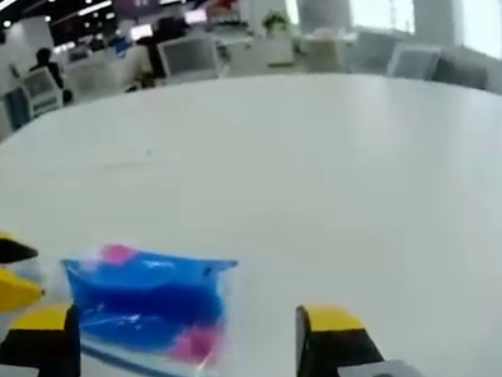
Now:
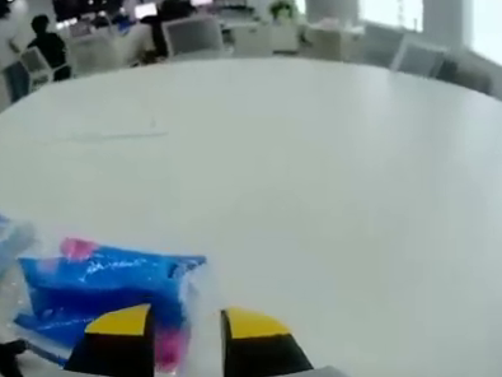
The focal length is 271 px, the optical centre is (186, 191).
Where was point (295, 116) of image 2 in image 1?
[297, 131]
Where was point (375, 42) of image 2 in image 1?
[369, 48]
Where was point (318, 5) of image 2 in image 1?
[310, 15]
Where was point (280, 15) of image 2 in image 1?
[273, 29]
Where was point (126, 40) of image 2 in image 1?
[123, 62]
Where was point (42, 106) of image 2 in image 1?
[45, 132]
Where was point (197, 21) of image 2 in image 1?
[192, 39]
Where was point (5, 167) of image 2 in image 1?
[13, 195]
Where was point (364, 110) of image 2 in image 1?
[363, 119]
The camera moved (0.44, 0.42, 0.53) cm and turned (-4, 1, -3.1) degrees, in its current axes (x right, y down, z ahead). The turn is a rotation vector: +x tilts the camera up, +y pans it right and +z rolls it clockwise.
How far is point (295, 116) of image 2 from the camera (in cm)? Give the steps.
Same point in image 1: (297, 131)
Lens distortion: too large to triangulate
Estimated depth ≈ 40.2 cm
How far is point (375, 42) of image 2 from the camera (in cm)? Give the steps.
Same point in image 1: (369, 48)
Lens distortion: too large to triangulate
Estimated depth ≈ 151.9 cm
